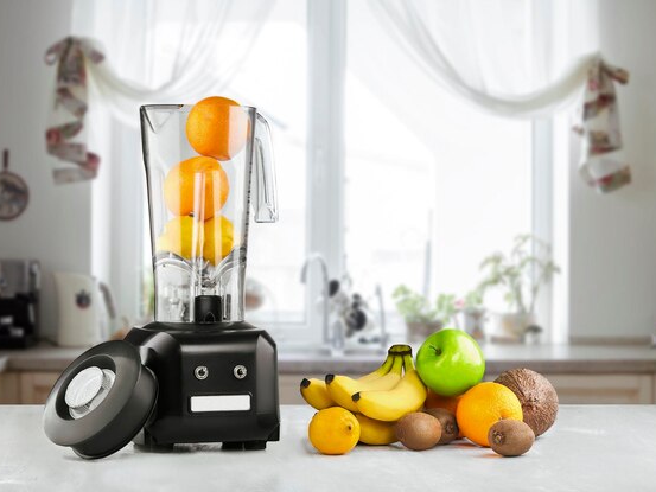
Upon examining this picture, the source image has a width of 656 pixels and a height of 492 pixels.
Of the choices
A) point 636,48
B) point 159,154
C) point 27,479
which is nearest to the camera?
point 27,479

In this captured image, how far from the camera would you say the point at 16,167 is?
380 cm

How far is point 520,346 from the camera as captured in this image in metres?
3.71

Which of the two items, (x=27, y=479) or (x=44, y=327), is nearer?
(x=27, y=479)

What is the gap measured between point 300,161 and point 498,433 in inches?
109

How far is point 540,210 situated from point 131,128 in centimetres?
168

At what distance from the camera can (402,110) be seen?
3975 millimetres

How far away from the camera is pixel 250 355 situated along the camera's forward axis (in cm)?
131

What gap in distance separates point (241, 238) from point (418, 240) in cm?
266

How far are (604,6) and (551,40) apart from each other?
0.88 ft

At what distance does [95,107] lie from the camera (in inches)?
146

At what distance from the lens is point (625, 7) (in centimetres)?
383

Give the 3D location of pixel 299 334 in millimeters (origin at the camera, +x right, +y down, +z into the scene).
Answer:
(-113, 354, 3975)

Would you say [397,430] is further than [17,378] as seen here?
No

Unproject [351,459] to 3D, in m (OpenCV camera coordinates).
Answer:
(0.03, 0.27, 1.28)

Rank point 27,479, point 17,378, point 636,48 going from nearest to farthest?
1. point 27,479
2. point 17,378
3. point 636,48

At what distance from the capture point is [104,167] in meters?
3.93

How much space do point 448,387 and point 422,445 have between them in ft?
0.33

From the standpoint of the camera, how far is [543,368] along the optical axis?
10.6ft

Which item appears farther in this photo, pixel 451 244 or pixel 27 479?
pixel 451 244

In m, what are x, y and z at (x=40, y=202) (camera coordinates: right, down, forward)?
(-1.09, -0.17, 3.79)

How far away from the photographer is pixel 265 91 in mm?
3986

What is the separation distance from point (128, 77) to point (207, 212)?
2504mm
